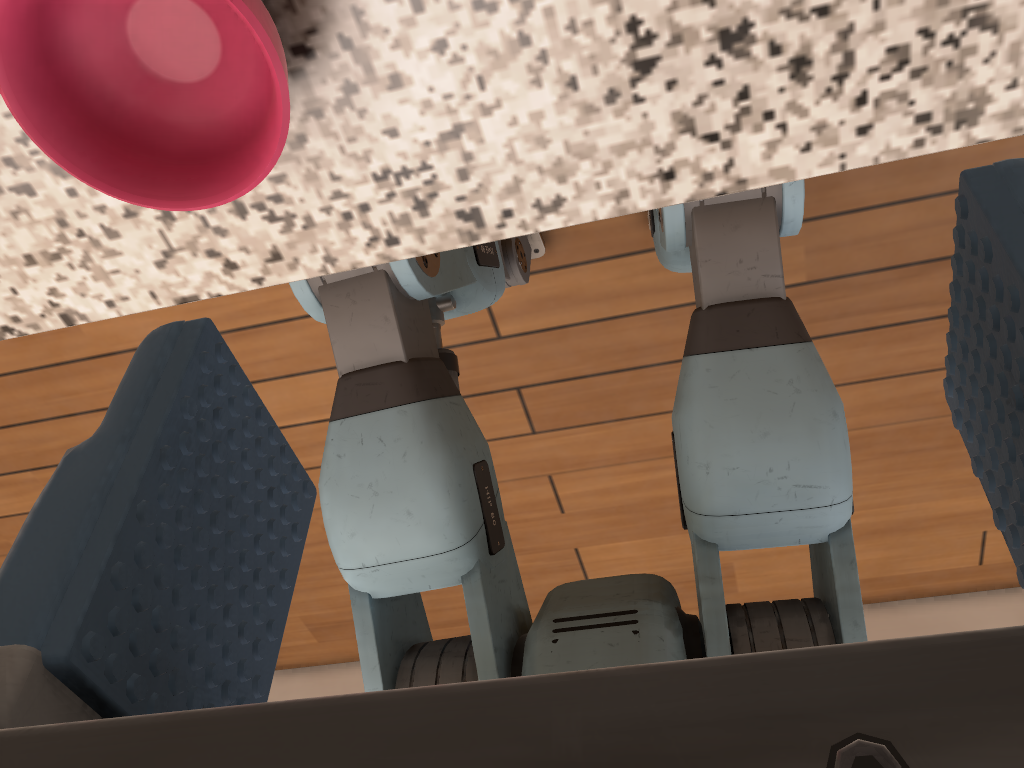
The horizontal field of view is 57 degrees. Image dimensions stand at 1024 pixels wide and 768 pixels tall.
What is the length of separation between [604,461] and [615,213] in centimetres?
147.1

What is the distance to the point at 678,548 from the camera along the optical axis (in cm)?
198.1

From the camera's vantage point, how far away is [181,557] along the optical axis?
0.364ft

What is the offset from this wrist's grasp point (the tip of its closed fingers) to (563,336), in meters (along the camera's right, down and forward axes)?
(0.076, -0.075, 1.452)

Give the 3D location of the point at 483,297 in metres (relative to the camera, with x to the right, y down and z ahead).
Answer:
(-0.032, -0.097, 1.066)

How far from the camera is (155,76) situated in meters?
0.309

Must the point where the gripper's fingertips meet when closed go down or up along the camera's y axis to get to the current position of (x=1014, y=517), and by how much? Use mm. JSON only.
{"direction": "down", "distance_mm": 19}

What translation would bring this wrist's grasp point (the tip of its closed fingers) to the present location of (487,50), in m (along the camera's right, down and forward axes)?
(-0.018, -0.104, 0.176)

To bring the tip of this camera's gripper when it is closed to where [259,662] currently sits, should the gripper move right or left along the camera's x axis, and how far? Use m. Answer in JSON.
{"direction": "left", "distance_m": 0.044}

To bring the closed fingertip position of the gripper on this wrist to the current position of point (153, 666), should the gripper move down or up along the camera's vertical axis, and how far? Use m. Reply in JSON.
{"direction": "down", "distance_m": 0.035}

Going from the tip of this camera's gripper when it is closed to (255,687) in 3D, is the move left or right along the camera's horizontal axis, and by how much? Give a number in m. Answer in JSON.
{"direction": "left", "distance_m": 0.043}

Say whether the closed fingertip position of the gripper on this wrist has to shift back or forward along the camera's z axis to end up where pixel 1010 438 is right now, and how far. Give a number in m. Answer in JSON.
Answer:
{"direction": "back", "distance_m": 0.025}

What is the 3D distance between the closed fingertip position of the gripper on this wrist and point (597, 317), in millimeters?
1431

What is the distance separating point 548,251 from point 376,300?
2.142 ft

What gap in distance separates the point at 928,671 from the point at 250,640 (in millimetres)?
88

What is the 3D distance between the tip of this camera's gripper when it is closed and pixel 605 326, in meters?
1.444

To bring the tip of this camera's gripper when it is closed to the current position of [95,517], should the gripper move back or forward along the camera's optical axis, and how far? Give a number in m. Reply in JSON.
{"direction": "back", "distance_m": 0.027}

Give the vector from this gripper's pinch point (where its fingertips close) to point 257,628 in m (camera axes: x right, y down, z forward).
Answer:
(-0.044, 0.037, -0.004)

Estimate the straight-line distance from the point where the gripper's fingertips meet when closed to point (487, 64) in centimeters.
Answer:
20.7

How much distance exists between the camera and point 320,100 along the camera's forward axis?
32.1cm
